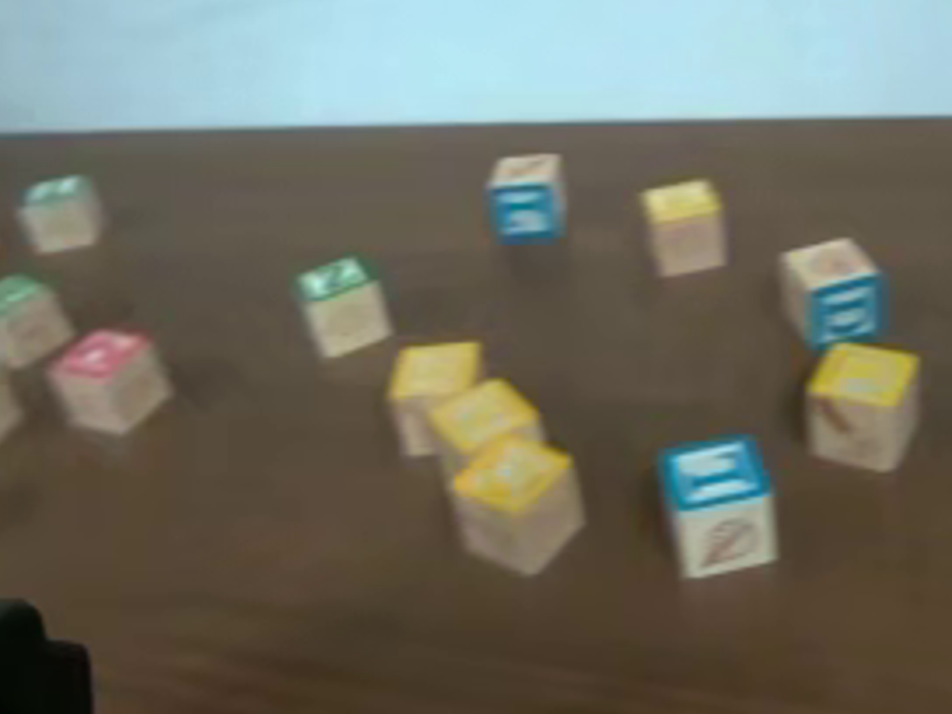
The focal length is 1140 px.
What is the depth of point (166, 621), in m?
0.386
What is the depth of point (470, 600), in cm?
37.8
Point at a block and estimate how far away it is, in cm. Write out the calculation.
Pixel: (712, 470)
Opposite edges: (706, 441), (732, 568)
Apparent size = √((732 - 706)² + (568 - 441)²) = 130 px
True size ≈ 4.2 cm
Distance from the camera = focal length × true size / apparent size = 1140 × 4.2 / 130 = 36.8 cm
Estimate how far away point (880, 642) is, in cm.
34.4
